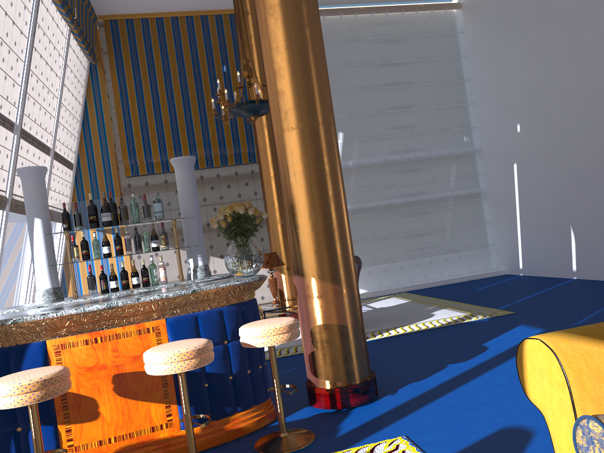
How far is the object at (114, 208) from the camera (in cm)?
448.7
